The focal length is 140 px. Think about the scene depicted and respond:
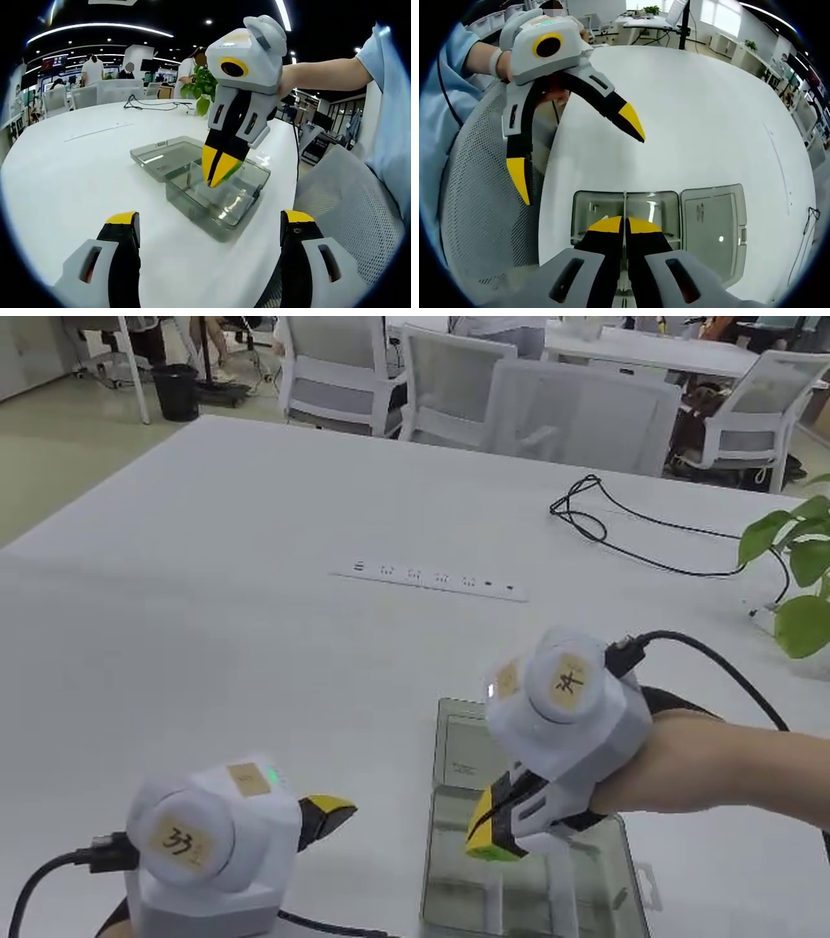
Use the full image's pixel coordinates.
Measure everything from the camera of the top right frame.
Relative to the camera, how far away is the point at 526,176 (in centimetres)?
10.1

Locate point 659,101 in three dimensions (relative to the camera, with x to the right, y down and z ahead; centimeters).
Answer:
(7.5, -11.8, 26.6)

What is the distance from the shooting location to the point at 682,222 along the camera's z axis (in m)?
0.13

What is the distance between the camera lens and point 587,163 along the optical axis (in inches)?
8.18

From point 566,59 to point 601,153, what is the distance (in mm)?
148

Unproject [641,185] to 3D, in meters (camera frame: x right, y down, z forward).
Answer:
(0.024, 0.041, 0.188)

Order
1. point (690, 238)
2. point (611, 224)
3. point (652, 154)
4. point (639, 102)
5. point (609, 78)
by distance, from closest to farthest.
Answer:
point (611, 224) → point (690, 238) → point (652, 154) → point (639, 102) → point (609, 78)

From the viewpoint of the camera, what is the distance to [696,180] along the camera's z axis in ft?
0.61

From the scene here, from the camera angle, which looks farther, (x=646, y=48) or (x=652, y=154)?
(x=646, y=48)

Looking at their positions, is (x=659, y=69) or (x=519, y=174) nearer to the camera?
(x=519, y=174)

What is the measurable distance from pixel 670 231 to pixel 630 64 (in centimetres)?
43.8

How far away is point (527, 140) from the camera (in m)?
0.11

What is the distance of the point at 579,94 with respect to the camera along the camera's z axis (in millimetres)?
150

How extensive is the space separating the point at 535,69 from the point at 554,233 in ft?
0.69

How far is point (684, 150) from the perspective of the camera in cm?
21.1

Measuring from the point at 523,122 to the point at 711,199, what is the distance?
0.774 feet

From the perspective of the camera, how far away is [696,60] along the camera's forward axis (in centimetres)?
39.6
